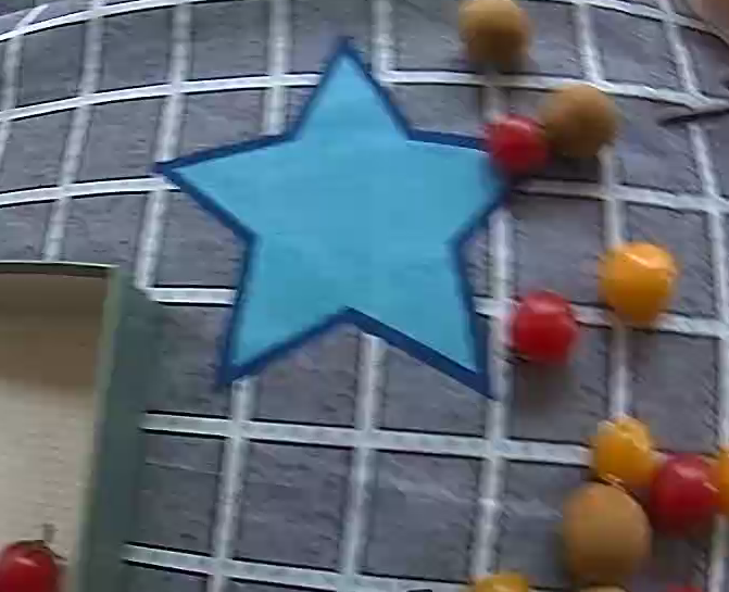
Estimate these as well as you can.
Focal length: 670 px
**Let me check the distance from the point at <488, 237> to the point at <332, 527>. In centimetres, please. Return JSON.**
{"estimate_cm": 10.4}

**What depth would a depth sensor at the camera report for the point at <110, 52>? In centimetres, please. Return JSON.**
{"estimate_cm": 25.5}

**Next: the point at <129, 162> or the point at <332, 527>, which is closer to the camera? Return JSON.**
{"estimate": "point at <332, 527>"}

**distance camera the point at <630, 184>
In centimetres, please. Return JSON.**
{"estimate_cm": 21.9}

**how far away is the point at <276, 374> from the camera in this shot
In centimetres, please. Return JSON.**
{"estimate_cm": 20.7}

